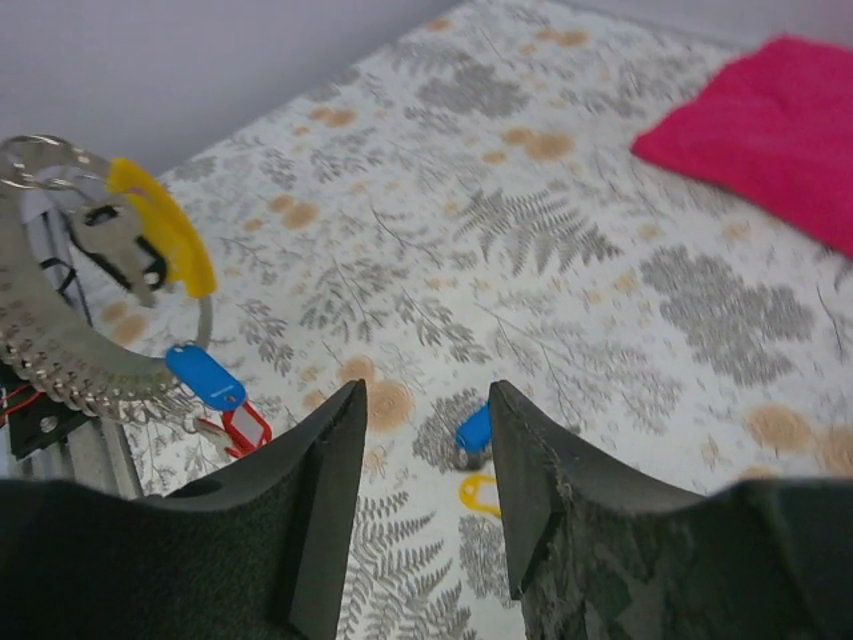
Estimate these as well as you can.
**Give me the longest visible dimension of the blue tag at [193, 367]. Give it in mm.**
Around 42 mm long.

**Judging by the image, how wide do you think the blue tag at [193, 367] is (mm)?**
About 17 mm.

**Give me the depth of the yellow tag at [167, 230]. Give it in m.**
The yellow tag at [167, 230] sits about 0.241 m away.

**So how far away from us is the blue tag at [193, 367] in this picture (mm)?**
Its depth is about 250 mm.

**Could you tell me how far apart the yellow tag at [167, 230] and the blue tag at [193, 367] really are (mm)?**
Estimated: 66 mm.

